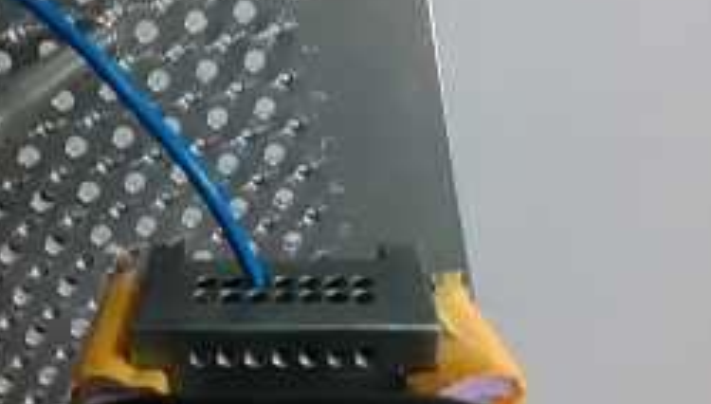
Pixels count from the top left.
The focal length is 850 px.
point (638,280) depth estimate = 398 millimeters
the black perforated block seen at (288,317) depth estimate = 123 millimeters
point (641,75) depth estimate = 368 millimeters
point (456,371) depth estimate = 124 millimeters
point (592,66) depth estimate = 364 millimeters
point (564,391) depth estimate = 412 millimeters
